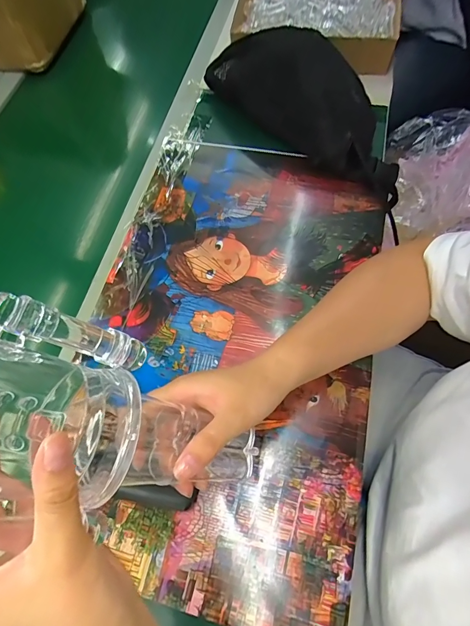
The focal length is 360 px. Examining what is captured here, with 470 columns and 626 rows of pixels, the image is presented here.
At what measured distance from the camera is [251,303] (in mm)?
428

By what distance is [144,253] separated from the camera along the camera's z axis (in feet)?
1.552

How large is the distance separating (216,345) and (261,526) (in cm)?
18.3

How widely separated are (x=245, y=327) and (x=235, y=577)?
23.6 cm

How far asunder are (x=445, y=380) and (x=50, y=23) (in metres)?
0.811

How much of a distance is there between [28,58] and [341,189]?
603mm

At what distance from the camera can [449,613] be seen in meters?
0.241

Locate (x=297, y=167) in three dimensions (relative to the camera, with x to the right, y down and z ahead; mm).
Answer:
(90, -209, 519)

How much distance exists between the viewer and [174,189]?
514 mm

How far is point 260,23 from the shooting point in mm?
584

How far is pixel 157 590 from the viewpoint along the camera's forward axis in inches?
12.57

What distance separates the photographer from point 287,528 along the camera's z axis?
32.9 cm

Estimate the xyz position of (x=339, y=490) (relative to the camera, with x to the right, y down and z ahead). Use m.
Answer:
(0.098, 0.166, 0.339)

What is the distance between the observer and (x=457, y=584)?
0.246 metres

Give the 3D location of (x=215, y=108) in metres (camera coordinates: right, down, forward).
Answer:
(-0.030, -0.326, 0.578)

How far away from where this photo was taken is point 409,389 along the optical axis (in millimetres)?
499

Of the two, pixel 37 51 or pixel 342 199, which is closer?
pixel 342 199

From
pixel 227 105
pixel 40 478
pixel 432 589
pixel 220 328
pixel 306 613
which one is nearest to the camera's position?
pixel 40 478

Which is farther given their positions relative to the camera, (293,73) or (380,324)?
(293,73)

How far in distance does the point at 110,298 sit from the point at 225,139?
317 mm

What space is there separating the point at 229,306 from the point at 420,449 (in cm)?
24.0

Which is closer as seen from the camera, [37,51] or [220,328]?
[220,328]

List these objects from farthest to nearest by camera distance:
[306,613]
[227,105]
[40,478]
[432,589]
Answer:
1. [227,105]
2. [306,613]
3. [432,589]
4. [40,478]
